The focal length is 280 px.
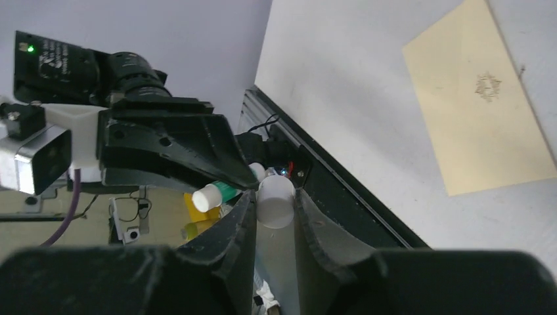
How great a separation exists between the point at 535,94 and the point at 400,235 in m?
0.245

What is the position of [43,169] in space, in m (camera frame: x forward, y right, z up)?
(0.198, -0.166, -0.007)

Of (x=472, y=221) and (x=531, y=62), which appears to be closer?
(x=531, y=62)

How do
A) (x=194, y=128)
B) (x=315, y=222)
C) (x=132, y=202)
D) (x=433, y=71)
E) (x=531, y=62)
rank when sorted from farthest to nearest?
(x=132, y=202) > (x=433, y=71) > (x=531, y=62) > (x=194, y=128) > (x=315, y=222)

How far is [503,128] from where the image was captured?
0.306 meters

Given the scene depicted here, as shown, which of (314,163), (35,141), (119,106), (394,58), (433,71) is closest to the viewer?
(35,141)

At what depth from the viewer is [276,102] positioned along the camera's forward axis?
735 mm

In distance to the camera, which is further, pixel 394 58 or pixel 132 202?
pixel 132 202

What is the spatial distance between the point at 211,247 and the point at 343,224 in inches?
19.33

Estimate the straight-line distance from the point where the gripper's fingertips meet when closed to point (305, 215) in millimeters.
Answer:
48

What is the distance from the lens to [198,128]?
256 millimetres

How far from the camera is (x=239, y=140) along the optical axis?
60.5 cm

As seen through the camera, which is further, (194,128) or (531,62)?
(531,62)

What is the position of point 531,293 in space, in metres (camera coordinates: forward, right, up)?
(0.030, 0.027, -0.014)

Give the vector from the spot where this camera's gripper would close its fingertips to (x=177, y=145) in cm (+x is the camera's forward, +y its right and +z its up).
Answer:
(7.6, -7.9, 2.9)

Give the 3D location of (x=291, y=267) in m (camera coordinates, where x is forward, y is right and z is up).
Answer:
(0.697, 0.030, -0.265)

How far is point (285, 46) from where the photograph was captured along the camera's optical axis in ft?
2.254

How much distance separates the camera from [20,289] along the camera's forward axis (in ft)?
0.098

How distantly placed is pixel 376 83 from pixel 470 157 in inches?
7.26

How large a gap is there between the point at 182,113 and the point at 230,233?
7.66 inches

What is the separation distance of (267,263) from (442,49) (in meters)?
0.672

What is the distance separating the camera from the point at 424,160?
0.389m

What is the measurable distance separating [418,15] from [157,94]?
35.8cm

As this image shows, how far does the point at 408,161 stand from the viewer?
41.0 cm

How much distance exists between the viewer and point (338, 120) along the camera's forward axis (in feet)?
1.756

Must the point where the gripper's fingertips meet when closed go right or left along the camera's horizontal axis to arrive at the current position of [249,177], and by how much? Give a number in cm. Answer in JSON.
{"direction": "left", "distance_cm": 2.3}

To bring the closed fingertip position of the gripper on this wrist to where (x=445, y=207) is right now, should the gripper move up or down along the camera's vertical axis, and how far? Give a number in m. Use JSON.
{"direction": "down", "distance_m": 0.044}
